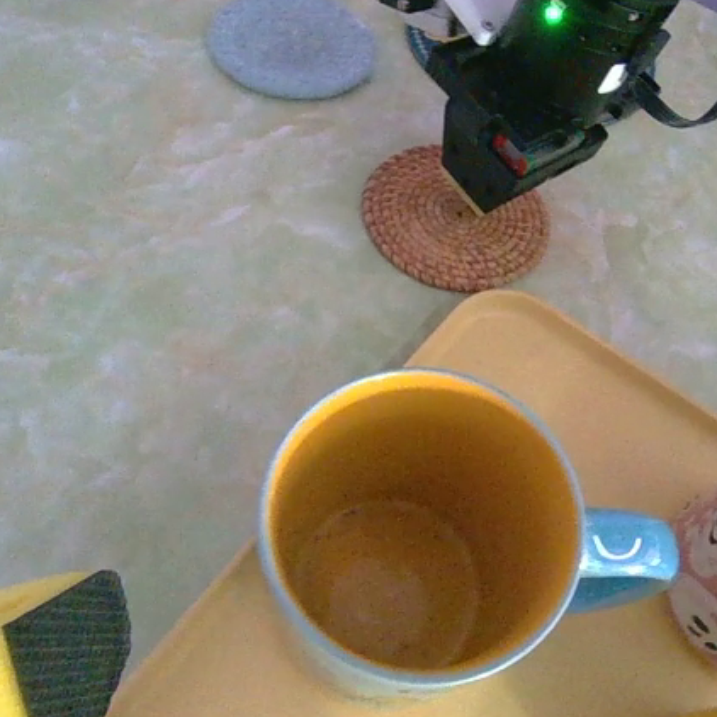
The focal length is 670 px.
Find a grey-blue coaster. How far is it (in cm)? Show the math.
Position in the image: (286, 43)
Edges: (208, 35), (374, 52)
Size in the image = sqrt((374 - 208)^2 + (52 - 35)^2) = 167 px
True size: about 10.5 cm
Depth = focal length * true size / size in the image = 670 * 10.5 / 167 = 42.1 cm
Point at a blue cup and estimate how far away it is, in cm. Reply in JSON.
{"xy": [429, 536], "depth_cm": 27.7}
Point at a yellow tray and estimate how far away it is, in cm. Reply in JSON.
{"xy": [221, 694], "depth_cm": 24.3}
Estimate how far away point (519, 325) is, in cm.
34.6
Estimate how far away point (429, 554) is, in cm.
27.4
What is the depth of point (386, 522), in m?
0.277
